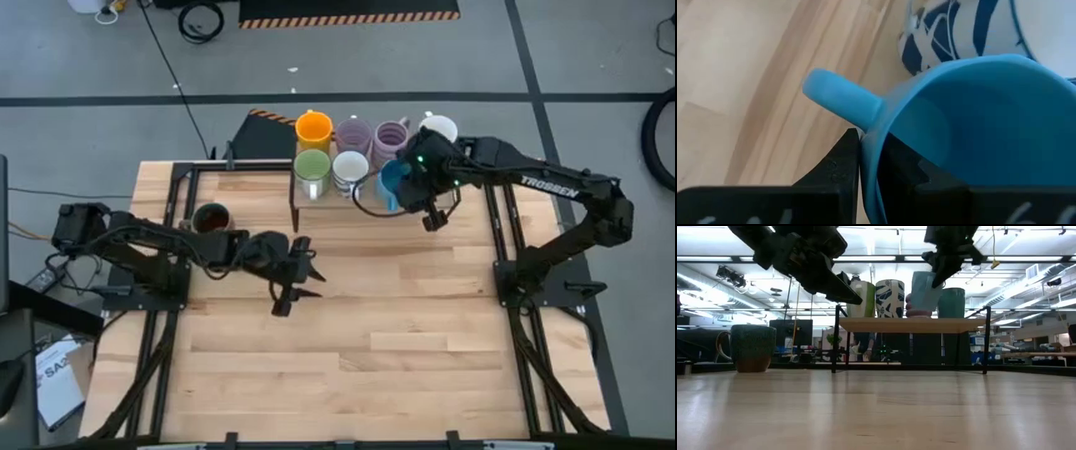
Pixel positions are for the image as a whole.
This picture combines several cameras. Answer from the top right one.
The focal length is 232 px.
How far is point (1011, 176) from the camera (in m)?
0.118
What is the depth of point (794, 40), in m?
0.324
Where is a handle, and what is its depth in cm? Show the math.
Position in the image: (841, 100)
Opposite edges: (832, 113), (850, 81)
Apparent size = √((850 − 832)² + (113 − 81)²) = 37 px
Real size ≈ 1.6 cm
Distance = focal length × real size / apparent size = 232 × 1.6 / 37 = 10.0 cm
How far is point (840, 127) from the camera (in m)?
0.346
